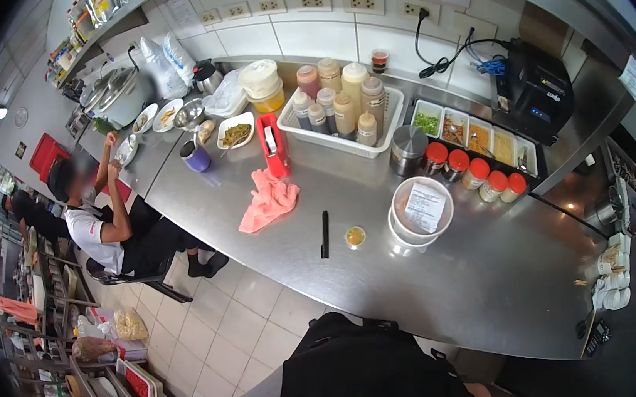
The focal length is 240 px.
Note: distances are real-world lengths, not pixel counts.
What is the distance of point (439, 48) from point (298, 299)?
4.745ft

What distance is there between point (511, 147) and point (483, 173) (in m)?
0.176

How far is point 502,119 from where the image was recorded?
415 millimetres

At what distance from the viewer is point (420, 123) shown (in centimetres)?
69.7

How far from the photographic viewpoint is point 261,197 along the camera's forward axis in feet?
2.250

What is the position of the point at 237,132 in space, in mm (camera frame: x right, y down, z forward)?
(-304, -248, 828)

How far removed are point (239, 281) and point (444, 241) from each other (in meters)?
1.386

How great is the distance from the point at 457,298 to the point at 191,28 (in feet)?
4.783

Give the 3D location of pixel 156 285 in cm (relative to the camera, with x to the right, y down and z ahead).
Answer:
(-103.4, 54.3, 117.0)

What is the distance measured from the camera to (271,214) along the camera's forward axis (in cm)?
66.3

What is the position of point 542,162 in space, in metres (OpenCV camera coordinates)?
(0.724, -0.121, 0.498)

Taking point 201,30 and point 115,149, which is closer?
point 201,30

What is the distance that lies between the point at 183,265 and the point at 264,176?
140.3 cm

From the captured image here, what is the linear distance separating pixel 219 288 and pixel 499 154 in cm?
177.7

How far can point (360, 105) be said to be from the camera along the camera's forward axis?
62.3cm

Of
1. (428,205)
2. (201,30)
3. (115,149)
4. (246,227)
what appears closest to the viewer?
(428,205)

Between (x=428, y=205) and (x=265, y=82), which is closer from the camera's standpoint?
(x=428, y=205)

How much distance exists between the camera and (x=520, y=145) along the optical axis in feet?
1.813

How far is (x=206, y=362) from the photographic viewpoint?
4.292ft

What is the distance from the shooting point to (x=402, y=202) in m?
0.482

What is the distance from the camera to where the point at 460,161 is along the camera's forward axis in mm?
575

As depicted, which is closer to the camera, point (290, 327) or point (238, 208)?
point (238, 208)

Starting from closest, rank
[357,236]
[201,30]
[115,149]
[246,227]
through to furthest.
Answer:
[357,236]
[246,227]
[201,30]
[115,149]
